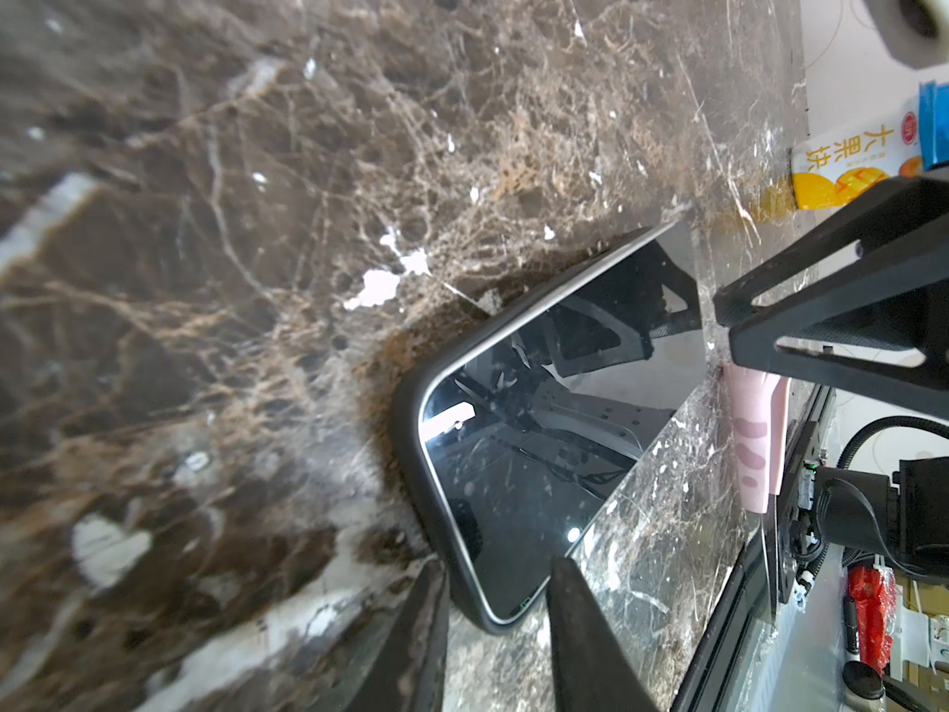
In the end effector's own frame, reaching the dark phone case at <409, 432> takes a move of 1.9 cm left, 3.4 cm up and 1.1 cm forward.
